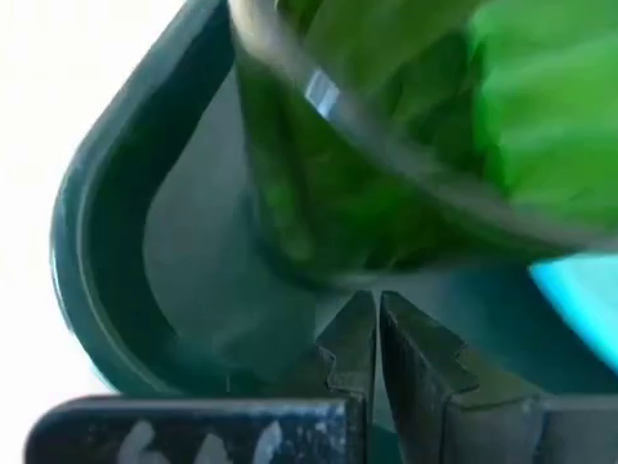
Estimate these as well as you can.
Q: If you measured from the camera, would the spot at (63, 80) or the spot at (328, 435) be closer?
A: spot at (328, 435)
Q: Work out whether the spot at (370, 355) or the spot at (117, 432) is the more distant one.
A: spot at (370, 355)
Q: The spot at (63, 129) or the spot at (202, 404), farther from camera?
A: spot at (63, 129)
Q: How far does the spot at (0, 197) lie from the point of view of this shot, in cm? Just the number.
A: 17.0
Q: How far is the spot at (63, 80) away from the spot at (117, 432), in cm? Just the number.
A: 19.8
